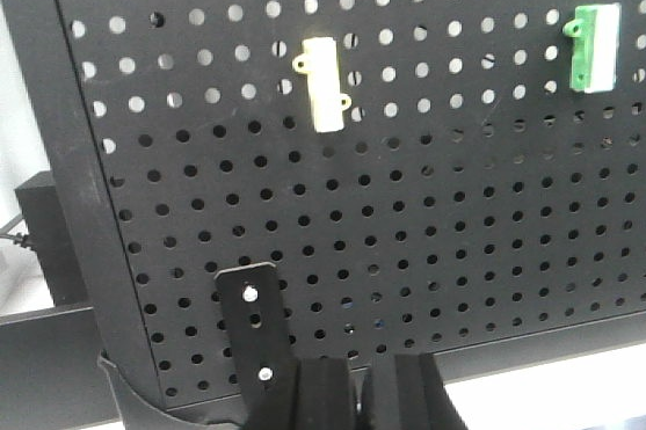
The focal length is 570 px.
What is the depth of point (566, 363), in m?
0.33
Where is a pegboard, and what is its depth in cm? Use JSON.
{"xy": [487, 228], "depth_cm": 29.4}
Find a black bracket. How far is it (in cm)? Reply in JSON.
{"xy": [256, 327], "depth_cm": 28.3}
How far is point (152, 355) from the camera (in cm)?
27.8
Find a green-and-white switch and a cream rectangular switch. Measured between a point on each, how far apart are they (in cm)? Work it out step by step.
Green-and-white switch: at (592, 49), depth ≈ 25.6 cm
Cream rectangular switch: at (323, 84), depth ≈ 23.9 cm
Difference in the image plane ≈ 12.0 cm
Depth difference = 25.6 − 23.9 = 1.7 cm
Distance = √(difference in the image plane² + depth difference²) = √(12.0² + 1.7²) = 12.1 cm
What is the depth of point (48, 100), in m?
0.23
